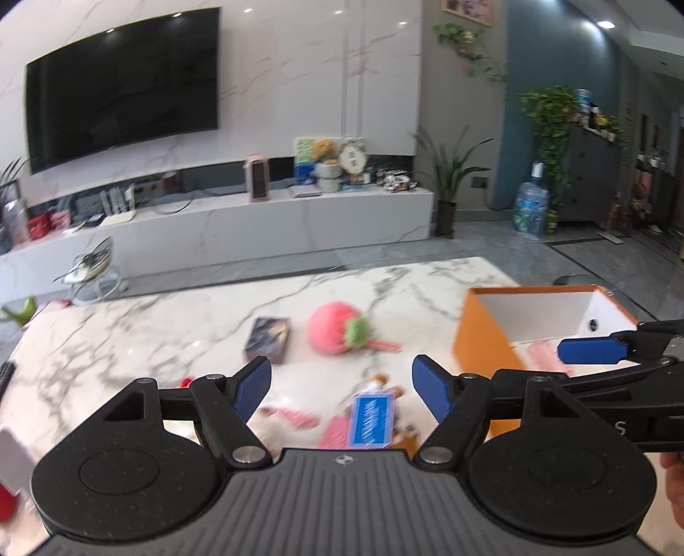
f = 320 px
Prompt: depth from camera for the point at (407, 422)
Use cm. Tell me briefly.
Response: Around 36 cm.

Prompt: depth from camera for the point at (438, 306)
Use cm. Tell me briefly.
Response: Around 59 cm.

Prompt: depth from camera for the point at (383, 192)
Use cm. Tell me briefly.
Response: Around 173 cm.

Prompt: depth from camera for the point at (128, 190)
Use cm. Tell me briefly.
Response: Around 139 cm.

